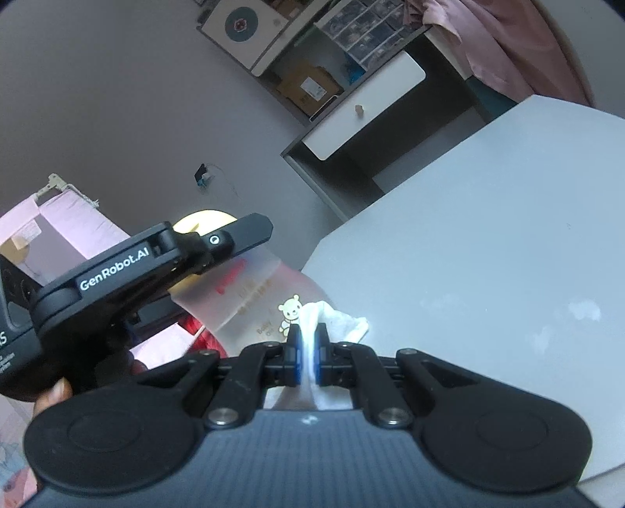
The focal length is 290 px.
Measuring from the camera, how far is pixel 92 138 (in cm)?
214.2

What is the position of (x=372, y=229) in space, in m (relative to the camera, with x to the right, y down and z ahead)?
(0.072, -0.038, 0.330)

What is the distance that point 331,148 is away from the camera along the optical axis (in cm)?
110.5

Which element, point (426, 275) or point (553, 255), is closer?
point (553, 255)

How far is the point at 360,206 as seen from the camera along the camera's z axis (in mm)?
1421

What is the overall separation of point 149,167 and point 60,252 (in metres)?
2.017

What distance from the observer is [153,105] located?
1.838 meters

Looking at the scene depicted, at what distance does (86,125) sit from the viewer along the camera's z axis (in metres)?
2.037

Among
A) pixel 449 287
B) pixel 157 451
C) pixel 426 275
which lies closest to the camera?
pixel 157 451

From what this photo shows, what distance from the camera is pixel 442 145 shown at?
55.05 inches

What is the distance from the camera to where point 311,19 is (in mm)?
1052

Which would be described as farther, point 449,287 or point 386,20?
point 386,20

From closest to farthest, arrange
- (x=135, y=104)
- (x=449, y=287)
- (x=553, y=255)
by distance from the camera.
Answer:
(x=553, y=255), (x=449, y=287), (x=135, y=104)

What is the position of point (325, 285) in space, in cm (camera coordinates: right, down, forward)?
(1.6, 2.4, 30.4)

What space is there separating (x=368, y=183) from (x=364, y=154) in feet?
0.590

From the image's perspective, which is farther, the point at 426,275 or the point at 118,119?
the point at 118,119

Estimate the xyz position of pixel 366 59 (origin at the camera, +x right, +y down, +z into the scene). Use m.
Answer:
(0.257, -0.924, 1.066)

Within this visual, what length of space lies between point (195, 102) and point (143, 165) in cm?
88.0

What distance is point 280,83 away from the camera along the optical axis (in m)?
1.484

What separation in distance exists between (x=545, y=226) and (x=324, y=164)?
1334 mm

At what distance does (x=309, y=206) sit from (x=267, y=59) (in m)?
1.054

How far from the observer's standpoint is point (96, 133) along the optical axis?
2.095m

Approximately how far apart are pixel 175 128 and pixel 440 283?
2376 mm
